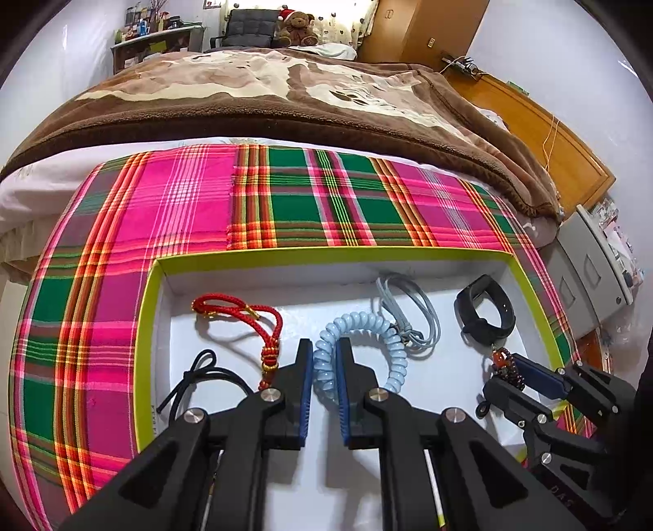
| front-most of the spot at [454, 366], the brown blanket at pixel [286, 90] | the spot at [454, 366] |
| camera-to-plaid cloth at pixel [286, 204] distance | 19.1 centimeters |
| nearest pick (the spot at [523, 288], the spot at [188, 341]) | the spot at [188, 341] |
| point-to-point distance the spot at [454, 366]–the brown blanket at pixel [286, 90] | 70.2 centimeters |
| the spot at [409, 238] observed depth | 20.4 centimeters |
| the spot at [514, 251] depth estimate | 24.9 centimeters |
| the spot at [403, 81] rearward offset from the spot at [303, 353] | 97.4 centimeters |
